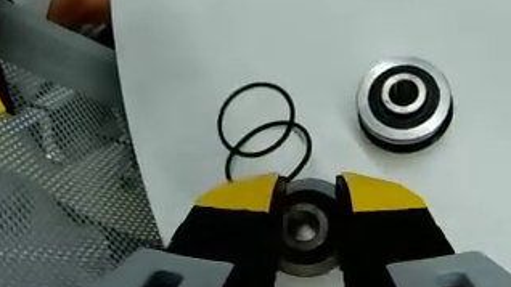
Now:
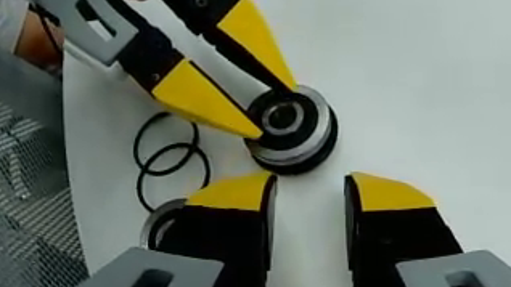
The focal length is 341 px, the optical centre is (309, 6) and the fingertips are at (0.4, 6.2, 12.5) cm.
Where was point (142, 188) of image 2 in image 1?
[231, 171]
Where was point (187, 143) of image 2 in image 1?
[284, 121]
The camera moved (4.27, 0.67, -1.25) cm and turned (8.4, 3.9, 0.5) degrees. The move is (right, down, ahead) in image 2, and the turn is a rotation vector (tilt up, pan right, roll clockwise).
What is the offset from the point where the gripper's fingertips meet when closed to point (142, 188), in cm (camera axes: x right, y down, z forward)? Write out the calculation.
Match in image 1: (231, 171)
Lens distortion: too large to triangulate
Depth ~ 14.8 cm
Right of the camera ~ -9.0 cm
Down from the camera ~ 9.8 cm
From the fingertips = (right, down, depth) - fingertips = (-9.0, 9.8, 14.8) - (0.4, 6.2, 12.5) = (-9.4, 3.6, 2.3) cm
Would the fingertips close on that exact spot? no
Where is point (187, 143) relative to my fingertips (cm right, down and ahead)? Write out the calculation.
Match in image 1: (284, 121)
Lens distortion: too large to triangulate
Depth ~ 16.7 cm
Right of the camera ~ -6.7 cm
Down from the camera ~ 7.5 cm
From the fingertips = (right, down, depth) - fingertips = (-6.7, 7.5, 16.7) - (0.4, 6.2, 12.5) = (-7.1, 1.3, 4.2) cm
Would the fingertips close on that exact spot? no
